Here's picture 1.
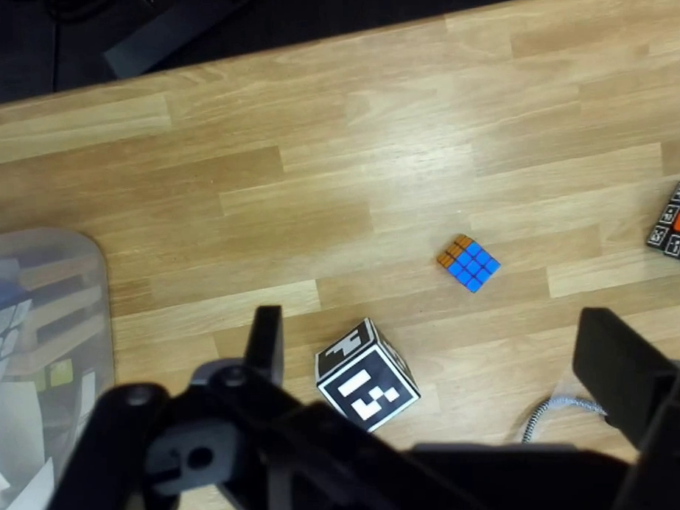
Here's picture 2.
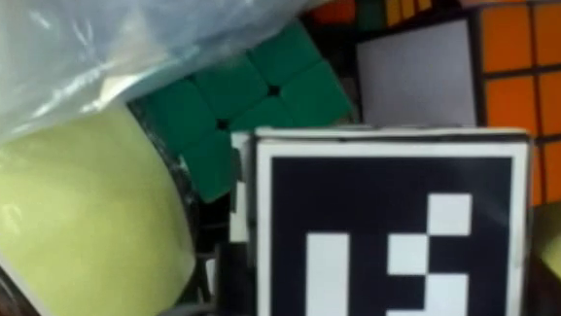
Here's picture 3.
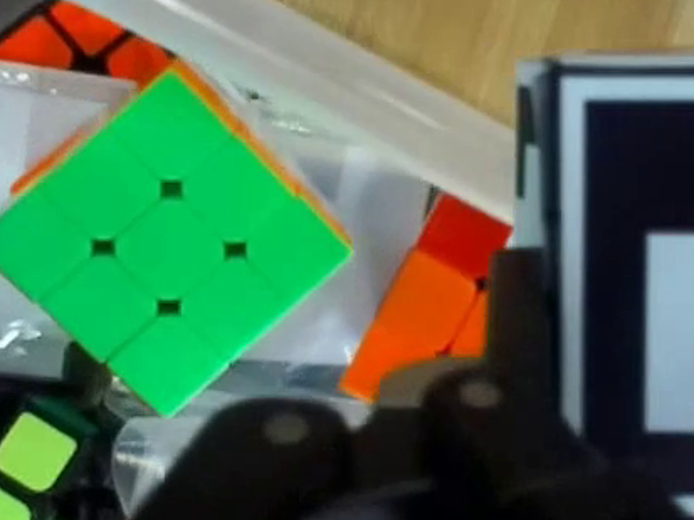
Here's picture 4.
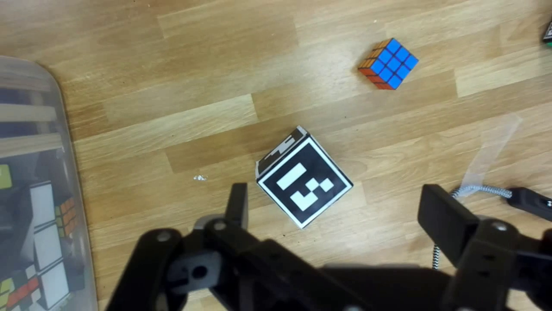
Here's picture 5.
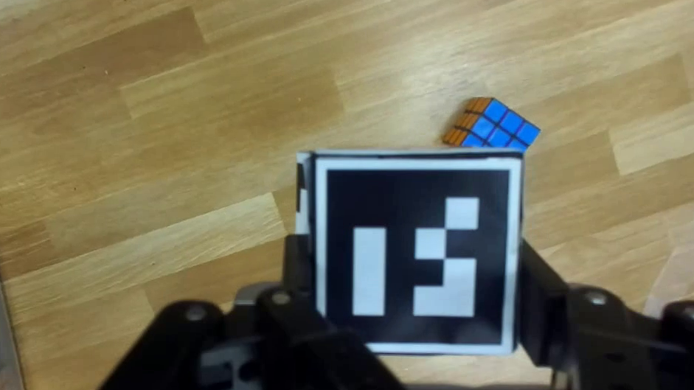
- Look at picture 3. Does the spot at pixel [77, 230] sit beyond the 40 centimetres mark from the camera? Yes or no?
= No.
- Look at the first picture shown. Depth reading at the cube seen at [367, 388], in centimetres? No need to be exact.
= 39
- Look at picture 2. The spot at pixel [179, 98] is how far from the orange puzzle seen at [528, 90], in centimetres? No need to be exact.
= 10
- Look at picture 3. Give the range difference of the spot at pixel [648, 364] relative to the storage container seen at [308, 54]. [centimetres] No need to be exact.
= -7
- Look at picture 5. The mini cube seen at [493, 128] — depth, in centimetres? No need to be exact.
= 27
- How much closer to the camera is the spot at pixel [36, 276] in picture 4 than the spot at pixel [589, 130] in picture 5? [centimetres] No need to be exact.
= 8
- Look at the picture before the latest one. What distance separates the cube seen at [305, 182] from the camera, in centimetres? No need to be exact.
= 24
